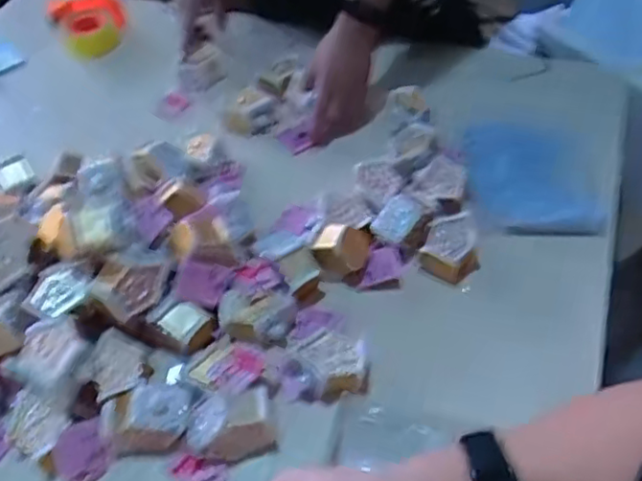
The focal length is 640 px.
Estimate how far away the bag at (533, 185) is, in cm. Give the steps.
Edge pixels: (472, 199), (597, 200)
True size ≈ 17.9 cm
Size in the image = √((597 - 472)² + (200 - 199)²) = 125 px
Distance = focal length × true size / size in the image = 640 × 17.9 / 125 = 91.6 cm
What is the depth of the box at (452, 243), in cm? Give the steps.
Edge pixels: (454, 214), (454, 285)
True size ≈ 8.9 cm
Size in the image = 285 - 214 = 71 px
Distance = focal length × true size / size in the image = 640 × 8.9 / 71 = 80.2 cm
